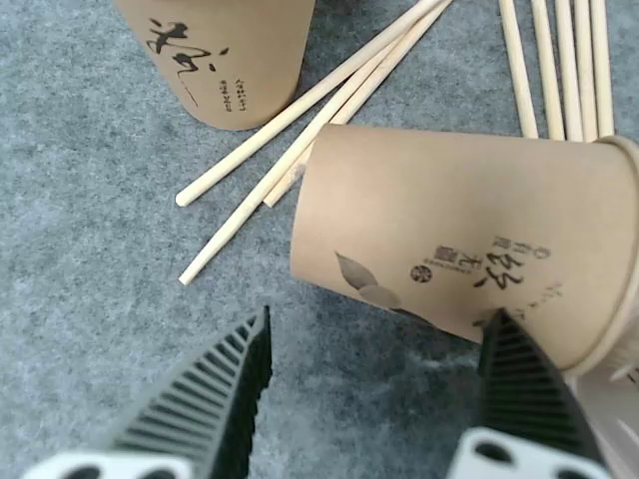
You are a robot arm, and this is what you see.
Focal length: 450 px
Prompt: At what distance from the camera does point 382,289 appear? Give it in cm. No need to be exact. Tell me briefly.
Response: In this image, the depth of point 382,289 is roughly 12 centimetres.

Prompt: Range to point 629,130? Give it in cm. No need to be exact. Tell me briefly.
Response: The distance between the lens and point 629,130 is 19 centimetres.

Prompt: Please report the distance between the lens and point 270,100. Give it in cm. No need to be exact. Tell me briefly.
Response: The depth of point 270,100 is 16 centimetres.

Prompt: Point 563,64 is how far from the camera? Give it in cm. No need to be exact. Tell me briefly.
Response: Measured from the camera, point 563,64 is 19 centimetres away.

